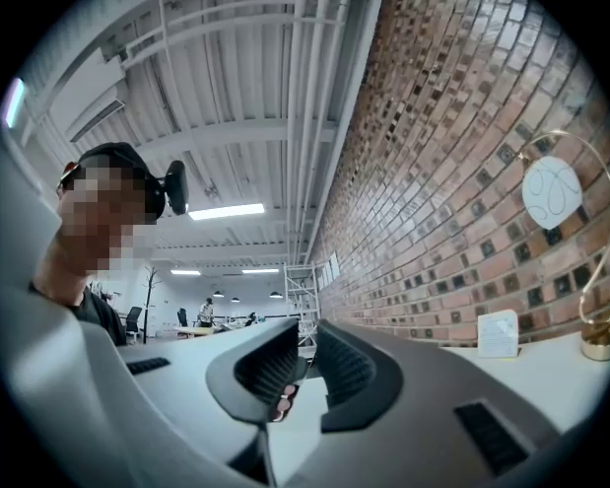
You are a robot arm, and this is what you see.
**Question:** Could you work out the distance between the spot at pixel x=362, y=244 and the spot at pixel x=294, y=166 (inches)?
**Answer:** 59.9in

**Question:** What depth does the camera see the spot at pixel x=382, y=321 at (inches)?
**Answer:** 33.2in

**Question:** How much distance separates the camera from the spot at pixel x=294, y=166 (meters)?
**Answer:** 1.971m

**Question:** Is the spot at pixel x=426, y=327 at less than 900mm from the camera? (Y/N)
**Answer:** Y

